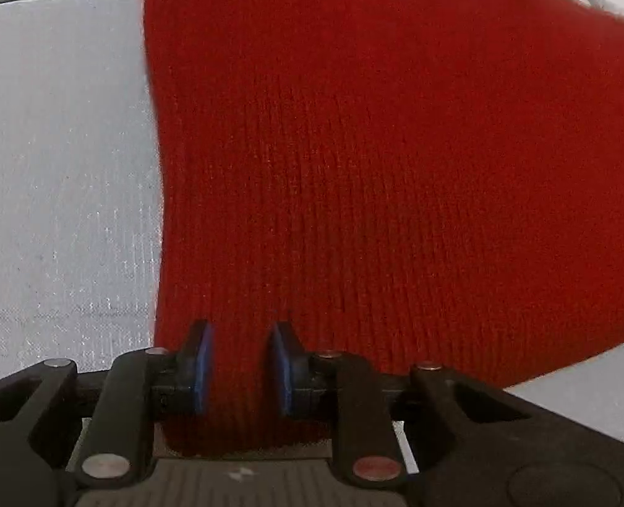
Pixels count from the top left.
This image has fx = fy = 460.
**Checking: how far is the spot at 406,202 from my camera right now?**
about 210 millimeters

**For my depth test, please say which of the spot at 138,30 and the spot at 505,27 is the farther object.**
the spot at 505,27

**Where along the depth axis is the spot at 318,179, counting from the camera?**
about 200 millimeters

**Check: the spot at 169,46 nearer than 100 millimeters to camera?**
no

